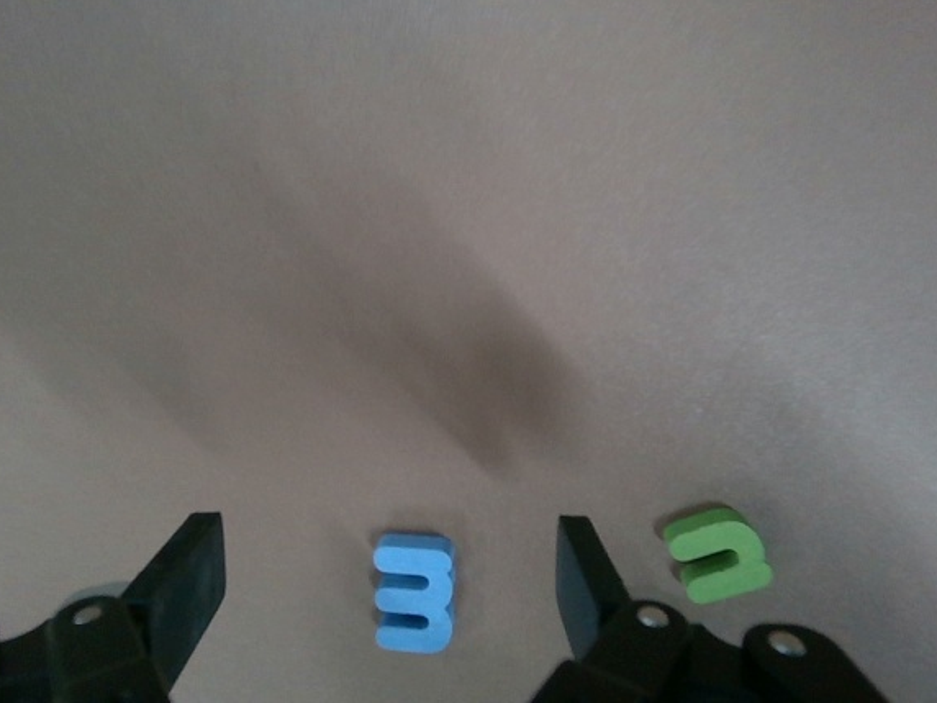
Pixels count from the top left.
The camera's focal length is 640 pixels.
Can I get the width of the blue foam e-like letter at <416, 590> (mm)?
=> That'd be about 24 millimeters.
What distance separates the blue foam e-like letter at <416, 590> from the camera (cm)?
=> Estimated at 19.1 centimeters.
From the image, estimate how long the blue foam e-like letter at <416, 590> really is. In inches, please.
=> Probably 1.5 inches.
